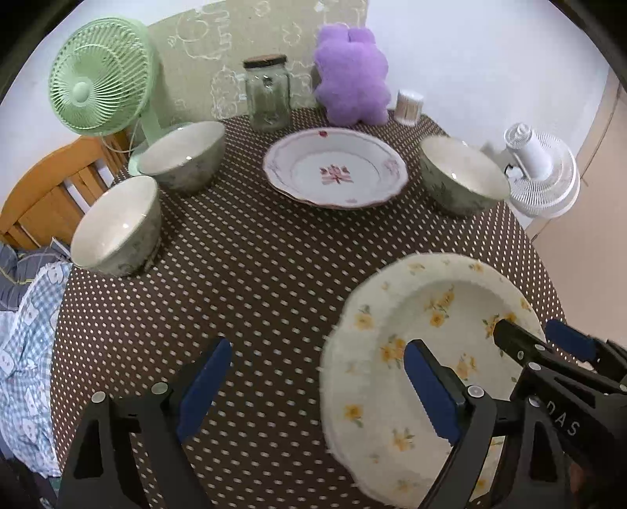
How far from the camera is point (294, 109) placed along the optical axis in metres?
0.423

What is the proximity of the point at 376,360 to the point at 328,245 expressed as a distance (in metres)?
0.127

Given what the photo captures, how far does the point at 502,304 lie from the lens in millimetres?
161

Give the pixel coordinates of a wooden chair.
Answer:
(47, 196)

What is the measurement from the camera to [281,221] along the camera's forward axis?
25.5cm

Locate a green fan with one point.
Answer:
[98, 79]

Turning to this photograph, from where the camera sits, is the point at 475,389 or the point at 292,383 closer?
the point at 475,389

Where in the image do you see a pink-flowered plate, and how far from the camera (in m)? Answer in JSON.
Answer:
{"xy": [335, 171], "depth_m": 0.293}

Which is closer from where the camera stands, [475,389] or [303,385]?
[475,389]

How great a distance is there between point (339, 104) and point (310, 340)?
37.9 centimetres

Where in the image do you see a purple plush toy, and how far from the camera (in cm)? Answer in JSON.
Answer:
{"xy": [351, 82], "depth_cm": 31.3}

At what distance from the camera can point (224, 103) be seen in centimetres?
39.5

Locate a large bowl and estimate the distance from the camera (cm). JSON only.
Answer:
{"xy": [462, 177], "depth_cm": 26.4}

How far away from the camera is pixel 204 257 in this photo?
231 millimetres

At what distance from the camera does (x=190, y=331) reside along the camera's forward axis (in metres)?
0.192

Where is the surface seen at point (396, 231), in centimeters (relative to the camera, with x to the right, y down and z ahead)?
(8.7, -4.4, 25.0)

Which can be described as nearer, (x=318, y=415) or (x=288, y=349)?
(x=318, y=415)

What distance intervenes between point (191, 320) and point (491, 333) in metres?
0.270

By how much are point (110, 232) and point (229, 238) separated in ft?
0.504

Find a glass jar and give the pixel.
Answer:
(268,91)

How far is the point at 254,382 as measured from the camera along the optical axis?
6.77 inches

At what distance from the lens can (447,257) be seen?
18.3 cm

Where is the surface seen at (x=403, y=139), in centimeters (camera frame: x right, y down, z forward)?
(15.8, -23.8, 36.4)
